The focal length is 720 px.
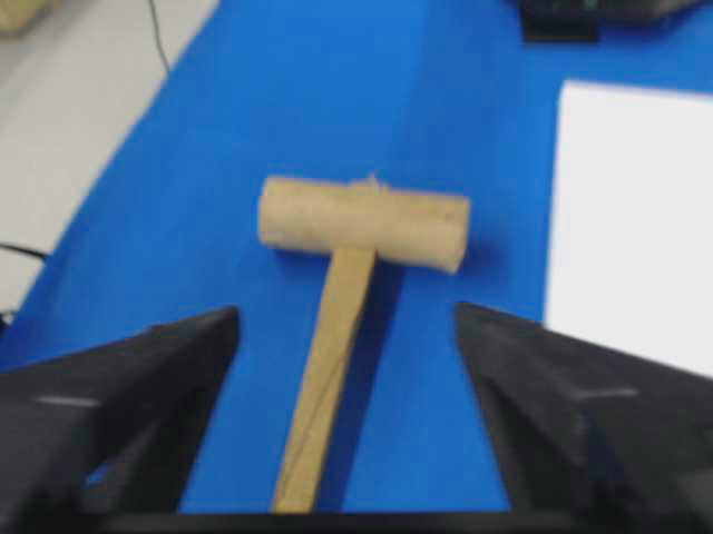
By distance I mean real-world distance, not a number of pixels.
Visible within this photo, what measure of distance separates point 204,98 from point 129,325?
0.593ft

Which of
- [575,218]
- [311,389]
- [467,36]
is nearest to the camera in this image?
[311,389]

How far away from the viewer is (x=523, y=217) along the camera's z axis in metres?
0.407

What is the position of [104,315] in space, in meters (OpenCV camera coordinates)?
(-0.138, 0.024, 0.394)

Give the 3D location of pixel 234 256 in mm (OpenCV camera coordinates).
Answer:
(-69, -8, 408)

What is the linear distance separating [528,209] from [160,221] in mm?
216

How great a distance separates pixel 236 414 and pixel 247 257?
0.097 metres

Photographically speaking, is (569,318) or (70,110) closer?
(569,318)

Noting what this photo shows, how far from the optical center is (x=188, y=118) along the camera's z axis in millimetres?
484

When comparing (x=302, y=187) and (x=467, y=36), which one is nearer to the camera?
(x=302, y=187)

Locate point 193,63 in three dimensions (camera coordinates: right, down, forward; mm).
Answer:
(-117, -148, 515)

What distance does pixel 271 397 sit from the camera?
1.144 feet

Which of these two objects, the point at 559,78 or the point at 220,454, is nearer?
the point at 220,454

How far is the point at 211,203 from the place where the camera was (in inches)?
17.19

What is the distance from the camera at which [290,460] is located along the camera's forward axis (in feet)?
0.998

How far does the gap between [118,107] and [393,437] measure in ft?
1.205

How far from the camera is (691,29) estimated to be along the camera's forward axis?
484mm

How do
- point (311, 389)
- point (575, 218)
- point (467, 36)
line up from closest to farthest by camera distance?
point (311, 389), point (575, 218), point (467, 36)

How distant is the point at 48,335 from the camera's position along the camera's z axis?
0.391 metres

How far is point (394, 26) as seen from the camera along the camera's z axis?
1.691 feet

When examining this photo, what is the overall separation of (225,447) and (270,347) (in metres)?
0.056

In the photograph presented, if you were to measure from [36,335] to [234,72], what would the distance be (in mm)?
221

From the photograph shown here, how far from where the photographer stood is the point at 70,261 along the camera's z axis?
0.423m
